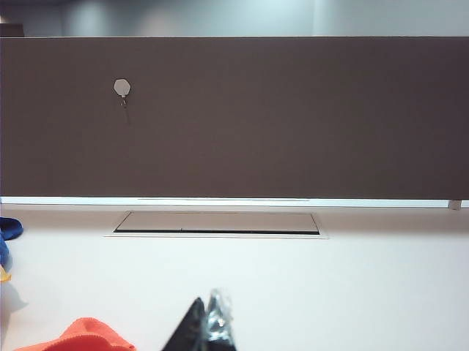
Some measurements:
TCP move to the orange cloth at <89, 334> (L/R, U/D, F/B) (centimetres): left: 11.6; down: 17.4; forward: 10.1
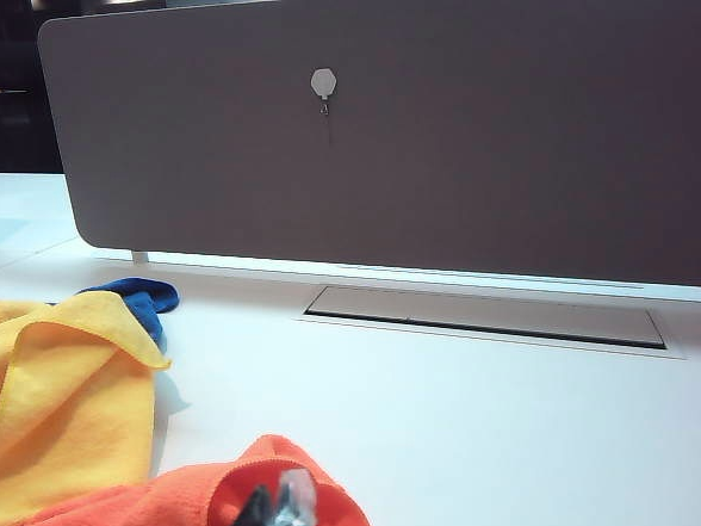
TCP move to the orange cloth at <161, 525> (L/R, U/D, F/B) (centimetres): left: 7.2; down: 15.4; forward: 9.9
